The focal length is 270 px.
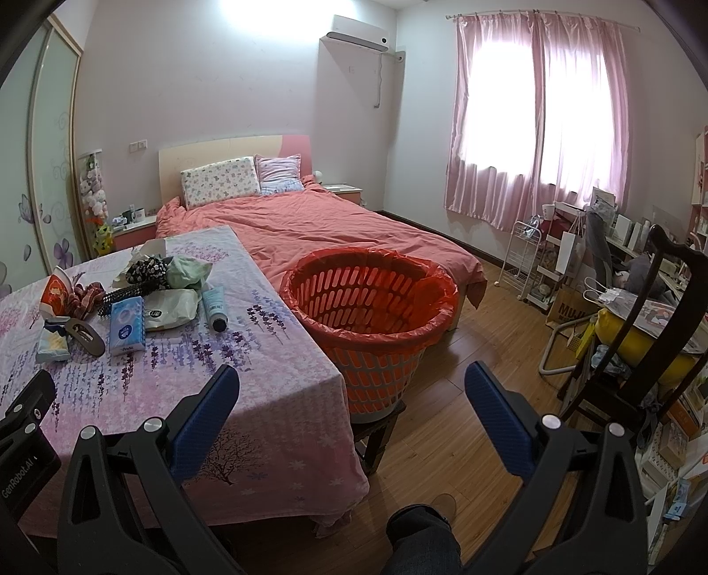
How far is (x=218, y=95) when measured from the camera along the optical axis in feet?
5.81

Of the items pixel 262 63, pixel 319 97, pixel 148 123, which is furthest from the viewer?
pixel 319 97

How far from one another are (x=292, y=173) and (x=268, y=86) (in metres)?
0.95

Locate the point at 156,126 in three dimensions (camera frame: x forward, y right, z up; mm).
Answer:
(1575, -1688, 1390)

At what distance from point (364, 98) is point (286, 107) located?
3.150ft

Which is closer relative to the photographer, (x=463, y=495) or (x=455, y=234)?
(x=463, y=495)

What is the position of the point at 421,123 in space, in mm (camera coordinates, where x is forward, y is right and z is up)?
(2595, 772, 1854)

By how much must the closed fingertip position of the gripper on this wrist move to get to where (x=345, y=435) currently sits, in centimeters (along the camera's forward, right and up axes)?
(15.7, -1.0, -13.5)

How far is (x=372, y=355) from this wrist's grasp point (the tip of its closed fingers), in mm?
217

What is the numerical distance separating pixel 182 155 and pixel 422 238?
206.0 centimetres

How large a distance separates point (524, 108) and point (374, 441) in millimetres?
2565

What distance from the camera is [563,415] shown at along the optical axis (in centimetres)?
70.4

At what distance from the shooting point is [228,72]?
1699 mm

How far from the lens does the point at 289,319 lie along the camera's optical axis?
1.084ft

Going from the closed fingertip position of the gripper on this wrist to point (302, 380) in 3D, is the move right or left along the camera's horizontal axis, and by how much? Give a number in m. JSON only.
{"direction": "left", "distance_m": 0.049}

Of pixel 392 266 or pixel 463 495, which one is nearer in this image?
pixel 392 266

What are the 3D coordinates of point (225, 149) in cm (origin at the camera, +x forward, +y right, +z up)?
(199.8, -113.0, 123.0)

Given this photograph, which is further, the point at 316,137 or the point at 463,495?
the point at 316,137

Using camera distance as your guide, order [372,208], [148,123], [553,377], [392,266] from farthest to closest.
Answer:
1. [372,208]
2. [148,123]
3. [553,377]
4. [392,266]

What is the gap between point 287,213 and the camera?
5.716 ft

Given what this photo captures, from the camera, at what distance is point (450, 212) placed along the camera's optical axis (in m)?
2.67

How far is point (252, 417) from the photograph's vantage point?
0.711 ft

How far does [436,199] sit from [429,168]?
1.174ft

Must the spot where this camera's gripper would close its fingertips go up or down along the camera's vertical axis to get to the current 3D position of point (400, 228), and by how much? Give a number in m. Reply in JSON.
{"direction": "up", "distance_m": 0.375}

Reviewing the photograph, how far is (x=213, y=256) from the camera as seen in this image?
0.48 m

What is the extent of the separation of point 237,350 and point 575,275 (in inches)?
76.52

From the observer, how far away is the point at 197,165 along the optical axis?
1.90m
